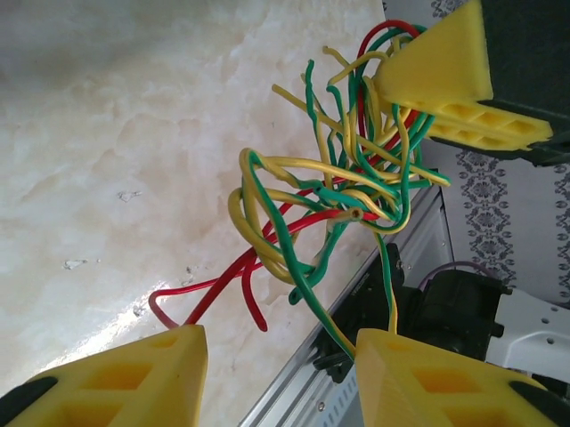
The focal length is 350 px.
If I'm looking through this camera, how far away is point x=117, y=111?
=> 22.1cm, roughly.
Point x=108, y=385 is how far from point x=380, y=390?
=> Looks like 5.7cm.
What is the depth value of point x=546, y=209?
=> Point x=546, y=209 sits about 55.4cm away.
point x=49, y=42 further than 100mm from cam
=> Yes.
